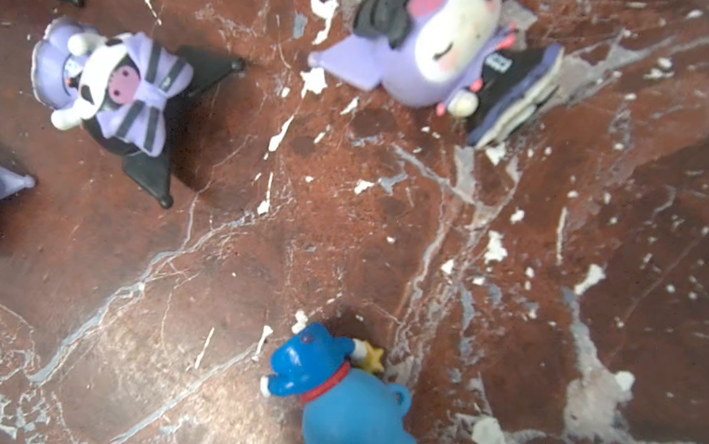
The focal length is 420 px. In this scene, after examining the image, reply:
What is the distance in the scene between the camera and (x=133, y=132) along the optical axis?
121mm

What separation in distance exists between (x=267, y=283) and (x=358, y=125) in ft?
0.199

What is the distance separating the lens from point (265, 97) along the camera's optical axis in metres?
0.155

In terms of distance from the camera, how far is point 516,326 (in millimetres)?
139

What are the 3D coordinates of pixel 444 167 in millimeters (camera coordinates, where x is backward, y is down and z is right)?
(-148, -16, 28)

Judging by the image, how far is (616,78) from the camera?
150 mm

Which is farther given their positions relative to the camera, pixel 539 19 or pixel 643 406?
pixel 539 19

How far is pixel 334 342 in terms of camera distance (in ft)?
0.403

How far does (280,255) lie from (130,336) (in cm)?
6.4

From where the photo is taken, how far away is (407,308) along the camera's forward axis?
0.141m

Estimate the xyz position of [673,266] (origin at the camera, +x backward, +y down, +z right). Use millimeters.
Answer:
(-140, 13, 93)

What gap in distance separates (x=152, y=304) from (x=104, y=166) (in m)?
0.055

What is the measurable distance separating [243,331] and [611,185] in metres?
0.126

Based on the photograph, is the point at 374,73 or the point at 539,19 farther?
the point at 539,19

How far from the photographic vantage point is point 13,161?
0.156 meters

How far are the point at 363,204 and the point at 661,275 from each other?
90 millimetres

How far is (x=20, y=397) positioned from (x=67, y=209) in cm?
7.1

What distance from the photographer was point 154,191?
13.2 cm

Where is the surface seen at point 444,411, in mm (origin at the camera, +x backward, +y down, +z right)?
(-135, 57, 28)

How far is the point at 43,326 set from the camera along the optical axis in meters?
0.145
